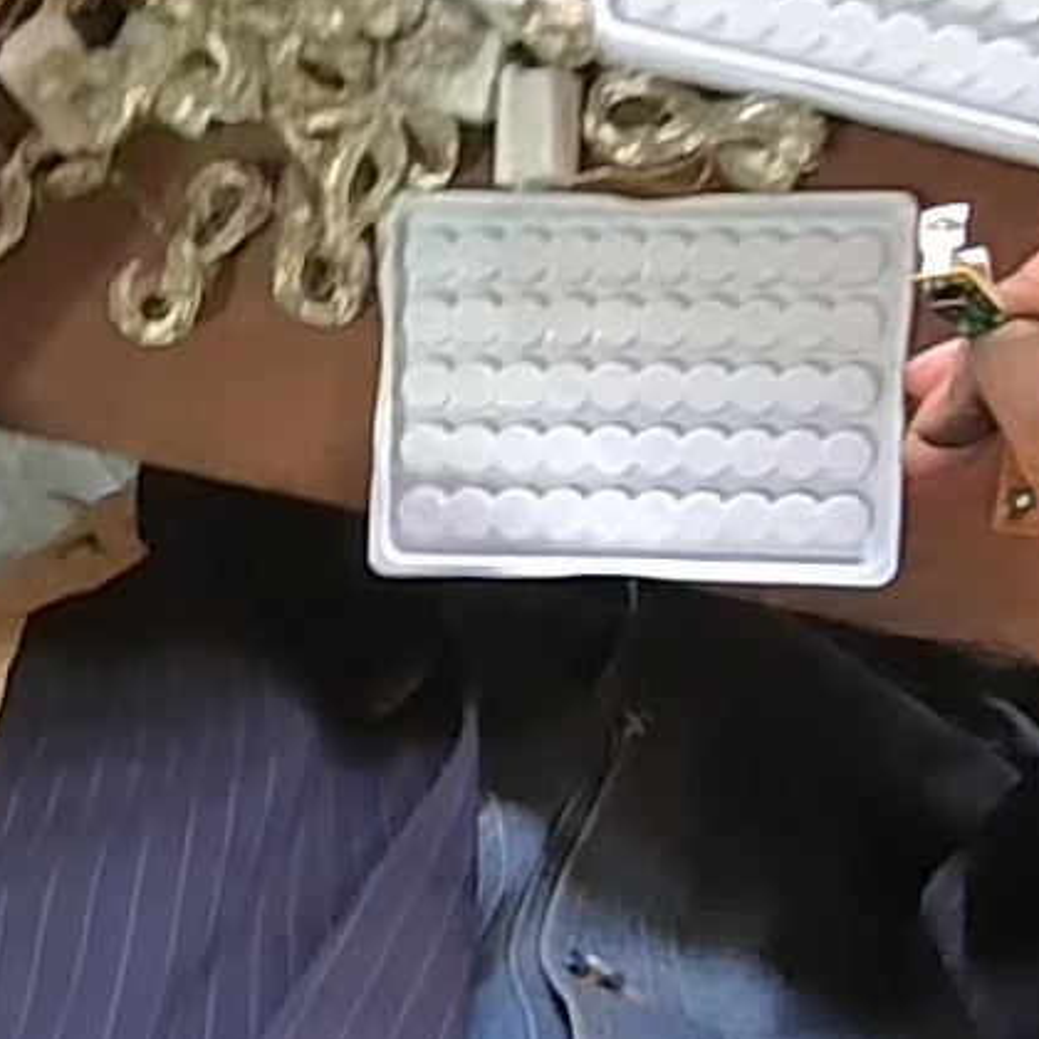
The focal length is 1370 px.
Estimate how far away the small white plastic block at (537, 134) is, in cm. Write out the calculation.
Opposite edges: (537, 66), (537, 188)
Actual span ≈ 2.9 cm
Apparent span = 188 − 66 = 122 px
Distance from the camera = focal length × actual span ÷ apparent span = 1370 × 2.9 ÷ 122 = 32.6 cm
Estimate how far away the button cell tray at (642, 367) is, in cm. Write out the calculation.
Opposite edges: (377, 391), (904, 391)
Actual span ≈ 13.2 cm
Apparent span = 904 − 377 = 527 px
Distance from the camera = focal length × actual span ÷ apparent span = 1370 × 13.2 ÷ 527 = 34.3 cm
